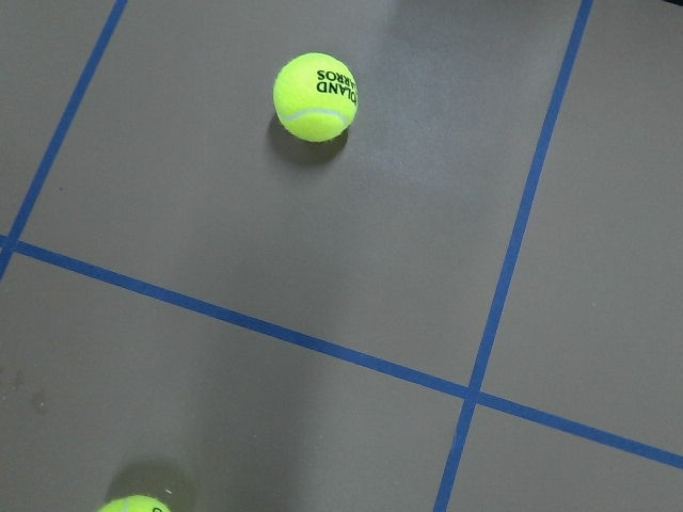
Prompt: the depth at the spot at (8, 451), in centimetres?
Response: The depth is 39 centimetres.

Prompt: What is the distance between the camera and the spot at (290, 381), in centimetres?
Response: The camera is 40 centimetres from the spot at (290, 381).

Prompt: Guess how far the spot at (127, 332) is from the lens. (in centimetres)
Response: The spot at (127, 332) sits about 40 centimetres away.

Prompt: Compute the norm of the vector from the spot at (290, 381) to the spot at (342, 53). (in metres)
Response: Around 0.29 metres.

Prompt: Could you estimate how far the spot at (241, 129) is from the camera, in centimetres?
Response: It's about 43 centimetres away.

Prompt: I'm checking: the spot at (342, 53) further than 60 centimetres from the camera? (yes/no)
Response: No

